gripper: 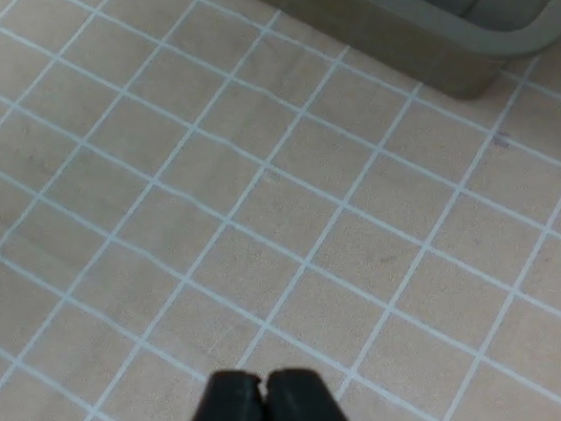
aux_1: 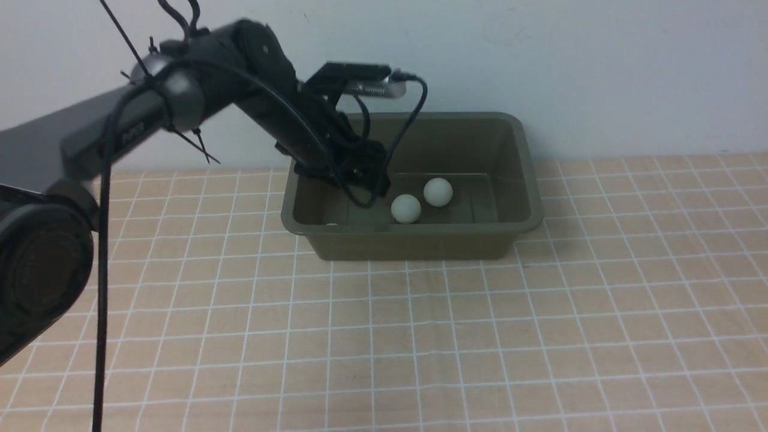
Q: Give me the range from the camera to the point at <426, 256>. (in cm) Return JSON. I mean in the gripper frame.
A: {"estimate_cm": 48.7}
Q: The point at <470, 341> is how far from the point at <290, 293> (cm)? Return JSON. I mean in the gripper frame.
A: {"estimate_cm": 9.0}
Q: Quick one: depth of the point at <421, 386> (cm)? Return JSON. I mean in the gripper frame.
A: {"estimate_cm": 45.6}
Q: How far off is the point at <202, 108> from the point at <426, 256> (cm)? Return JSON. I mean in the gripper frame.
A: {"estimate_cm": 14.8}
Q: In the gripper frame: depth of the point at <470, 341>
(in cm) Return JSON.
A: {"estimate_cm": 46.6}
